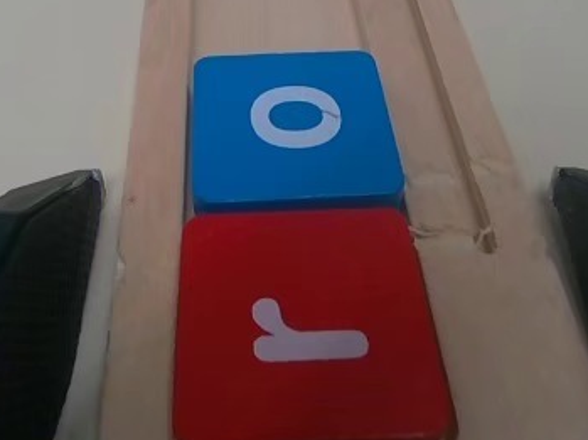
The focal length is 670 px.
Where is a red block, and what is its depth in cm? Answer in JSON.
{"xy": [310, 359], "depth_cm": 7.5}
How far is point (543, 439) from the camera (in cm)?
7.4
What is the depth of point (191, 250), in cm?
8.5
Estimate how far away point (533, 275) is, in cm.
8.9
